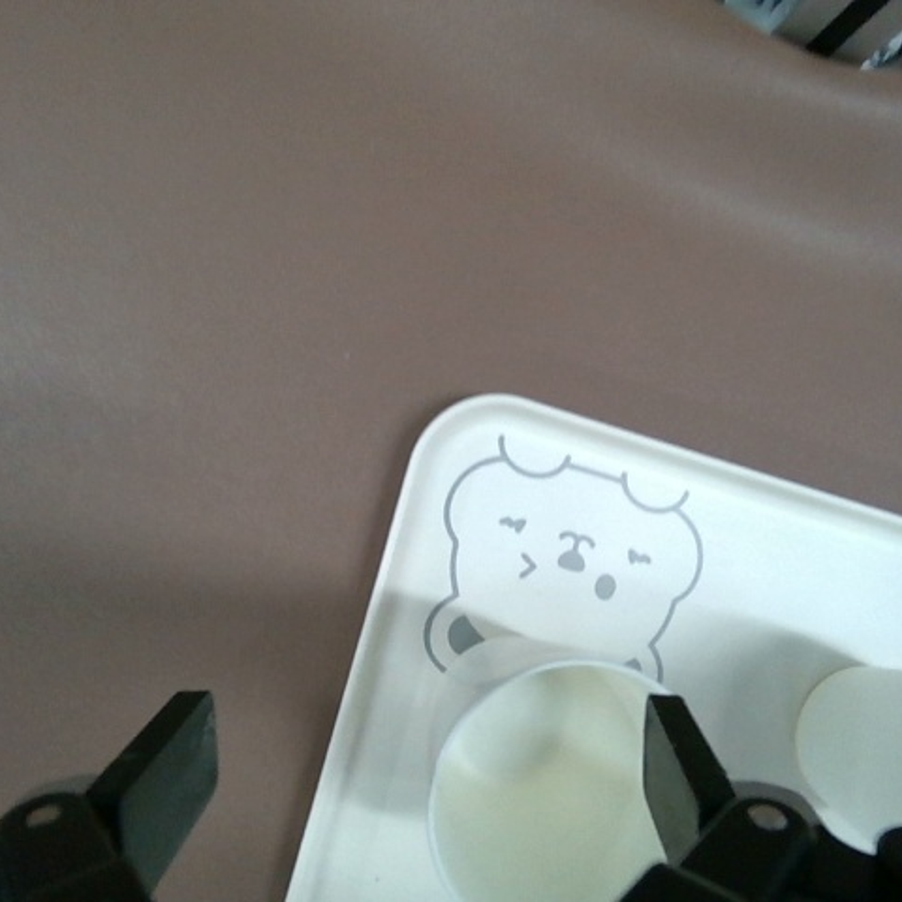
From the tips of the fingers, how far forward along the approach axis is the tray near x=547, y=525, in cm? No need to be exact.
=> 11 centimeters
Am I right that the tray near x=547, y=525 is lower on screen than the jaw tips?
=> no
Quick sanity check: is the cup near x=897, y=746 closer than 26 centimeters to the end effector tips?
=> yes
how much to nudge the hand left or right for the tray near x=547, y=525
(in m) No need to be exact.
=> 0.04 meters to the right
